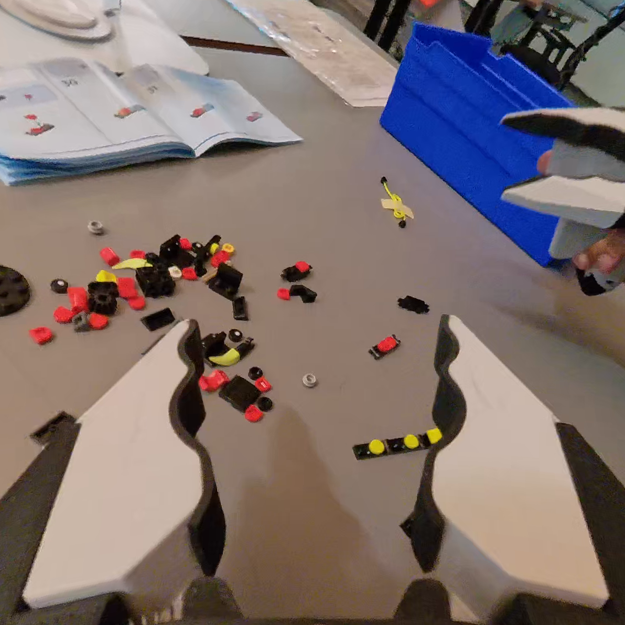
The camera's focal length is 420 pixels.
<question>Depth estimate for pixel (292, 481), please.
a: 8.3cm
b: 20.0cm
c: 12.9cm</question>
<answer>b: 20.0cm</answer>
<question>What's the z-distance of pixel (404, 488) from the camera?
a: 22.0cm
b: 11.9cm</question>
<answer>a: 22.0cm</answer>
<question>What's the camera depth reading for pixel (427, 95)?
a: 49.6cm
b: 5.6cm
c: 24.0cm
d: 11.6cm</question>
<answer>a: 49.6cm</answer>
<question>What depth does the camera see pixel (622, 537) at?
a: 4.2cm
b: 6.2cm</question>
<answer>b: 6.2cm</answer>
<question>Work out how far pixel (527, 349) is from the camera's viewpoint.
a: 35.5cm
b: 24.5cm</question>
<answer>a: 35.5cm</answer>
